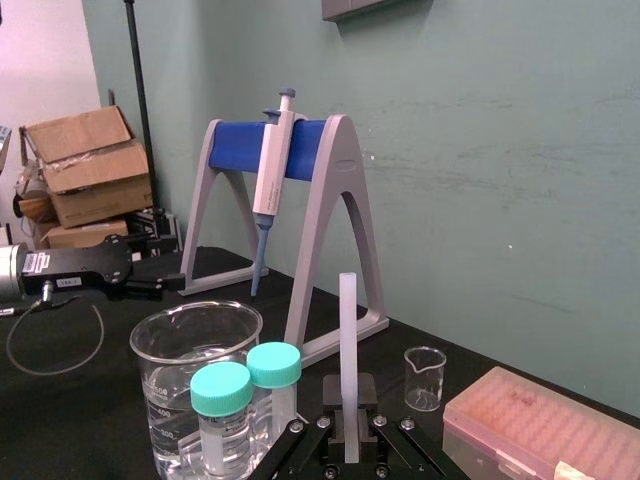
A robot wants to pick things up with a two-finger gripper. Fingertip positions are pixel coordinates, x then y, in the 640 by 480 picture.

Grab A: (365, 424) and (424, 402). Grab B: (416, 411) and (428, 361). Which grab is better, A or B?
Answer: B

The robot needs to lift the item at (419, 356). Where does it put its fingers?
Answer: [[391, 379], [454, 389]]

